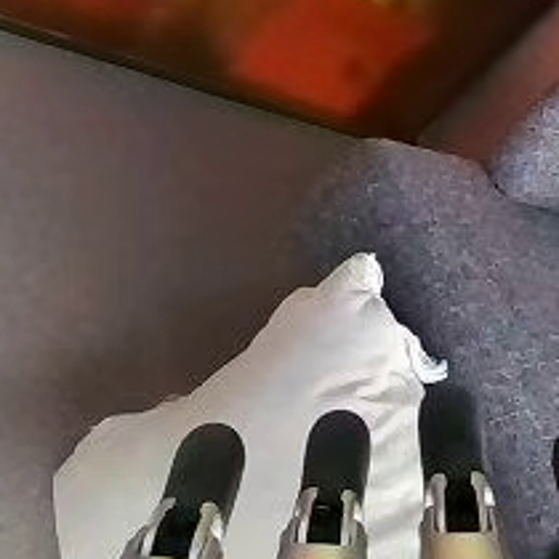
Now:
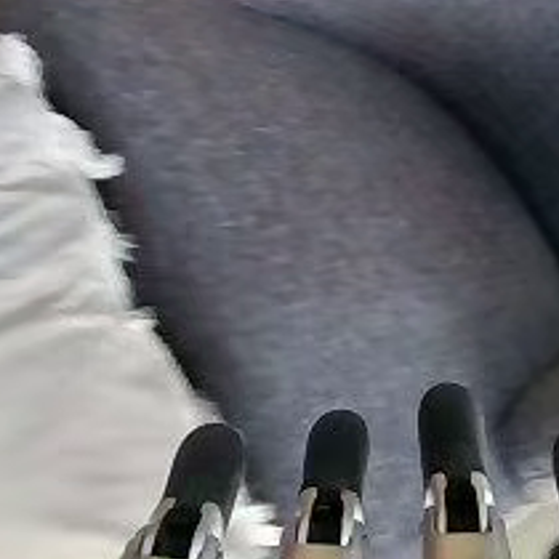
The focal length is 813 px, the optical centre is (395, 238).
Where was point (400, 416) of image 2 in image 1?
out of view
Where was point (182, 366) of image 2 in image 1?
out of view
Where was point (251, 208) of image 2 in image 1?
out of view
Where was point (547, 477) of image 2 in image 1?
out of view
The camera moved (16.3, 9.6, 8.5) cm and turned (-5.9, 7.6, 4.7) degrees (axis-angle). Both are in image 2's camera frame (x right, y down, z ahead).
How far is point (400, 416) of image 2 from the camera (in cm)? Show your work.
Same point in image 1: out of view, so can't triangulate
Estimated depth ≈ 58.4 cm
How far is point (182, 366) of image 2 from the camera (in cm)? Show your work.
Same point in image 1: out of view, so can't triangulate
Estimated depth ≈ 56.0 cm
